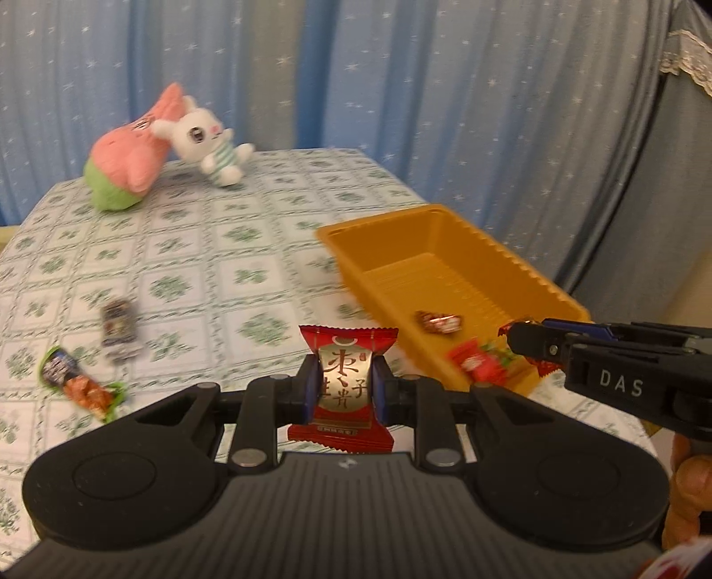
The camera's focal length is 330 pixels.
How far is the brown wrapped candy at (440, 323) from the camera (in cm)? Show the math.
Actual size ≈ 4.7 cm
Edges: (418, 321), (461, 326)
Apparent size = sqrt((461 - 418)^2 + (326 - 321)^2) = 43 px
Distance = focal length * actual size / apparent size = 330 * 4.7 / 43 = 36.1 cm
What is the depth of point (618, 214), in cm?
87.5
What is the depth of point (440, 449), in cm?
6.3
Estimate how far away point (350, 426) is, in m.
0.129
